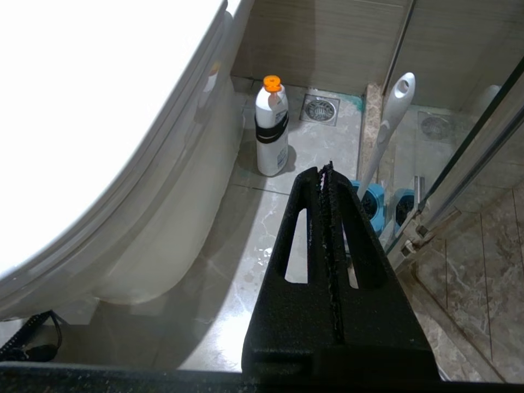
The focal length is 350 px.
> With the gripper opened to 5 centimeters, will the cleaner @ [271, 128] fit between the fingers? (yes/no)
No.
